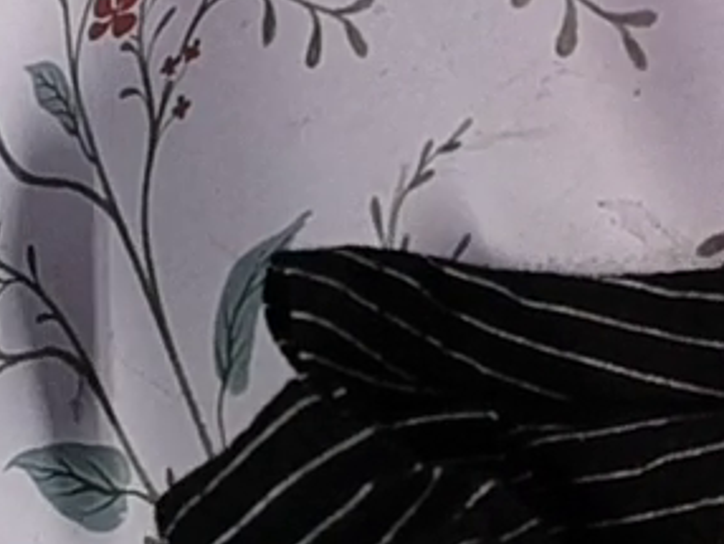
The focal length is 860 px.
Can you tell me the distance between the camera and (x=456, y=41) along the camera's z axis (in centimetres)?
12.2

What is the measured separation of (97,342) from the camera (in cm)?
14.5

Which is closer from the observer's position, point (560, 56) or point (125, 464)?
point (560, 56)

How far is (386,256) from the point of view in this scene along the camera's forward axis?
10.4cm

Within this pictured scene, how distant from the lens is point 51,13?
17.8 centimetres

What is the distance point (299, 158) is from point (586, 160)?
45mm

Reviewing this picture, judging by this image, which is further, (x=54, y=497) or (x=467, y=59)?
(x=54, y=497)

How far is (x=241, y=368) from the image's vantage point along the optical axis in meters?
0.127

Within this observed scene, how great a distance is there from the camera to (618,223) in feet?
0.338

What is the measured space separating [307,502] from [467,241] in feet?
0.162

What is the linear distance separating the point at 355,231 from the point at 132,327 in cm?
4.4

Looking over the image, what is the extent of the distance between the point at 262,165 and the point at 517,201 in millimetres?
44

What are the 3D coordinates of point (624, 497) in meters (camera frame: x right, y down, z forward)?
(0.029, 0.024, 0.089)

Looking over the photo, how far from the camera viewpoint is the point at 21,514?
5.73 inches

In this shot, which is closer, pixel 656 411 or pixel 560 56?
pixel 656 411

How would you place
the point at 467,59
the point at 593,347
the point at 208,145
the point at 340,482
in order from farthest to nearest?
the point at 208,145 > the point at 467,59 > the point at 593,347 > the point at 340,482

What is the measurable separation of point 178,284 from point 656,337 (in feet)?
0.254

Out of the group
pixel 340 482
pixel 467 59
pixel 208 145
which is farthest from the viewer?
pixel 208 145

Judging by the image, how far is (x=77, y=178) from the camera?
0.520ft

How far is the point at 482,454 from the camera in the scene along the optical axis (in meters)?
0.095

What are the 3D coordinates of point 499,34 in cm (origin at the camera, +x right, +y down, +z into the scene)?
(1.9, -3.4, 11.8)

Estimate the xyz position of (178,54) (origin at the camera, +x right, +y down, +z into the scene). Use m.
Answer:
(-0.033, -0.040, 0.152)

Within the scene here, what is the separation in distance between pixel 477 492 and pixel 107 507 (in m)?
0.083
